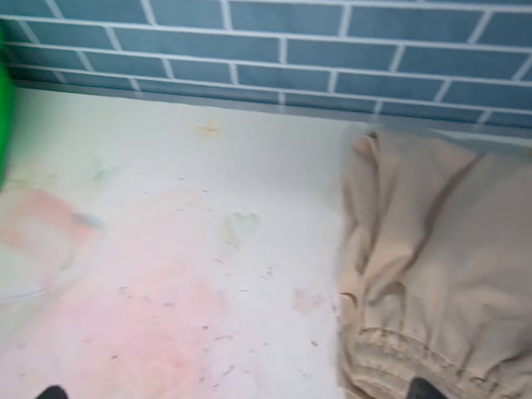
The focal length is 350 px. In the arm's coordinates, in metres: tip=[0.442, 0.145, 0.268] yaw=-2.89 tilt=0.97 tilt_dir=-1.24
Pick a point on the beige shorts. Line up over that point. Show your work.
Beige shorts: pixel (502, 278)
Where the gripper would land: (257, 397)
Gap right in the image ≈ 0.211 m
Gap up in the image ≈ 0.081 m
Image right, in the arm's axes = (cos(yaw), sin(yaw)) = (cos(-2.89), sin(-2.89)) = (-0.969, -0.249)
Image up, in the arm's axes = (-sin(yaw), cos(yaw)) = (0.249, -0.969)
Move = gap right * image right + gap up * image up = 0.211 * (-0.969, -0.249) + 0.081 * (0.249, -0.969) = (-0.184, -0.131) m
New position = tip + move = (0.442, 0.145) + (-0.184, -0.131) = (0.258, 0.014) m
Distance to move = sqrt((-0.184)^2 + (-0.131)^2) = 0.226 m
Lined up before moving (within 0.02 m)? 0.226 >= 0.02, so no
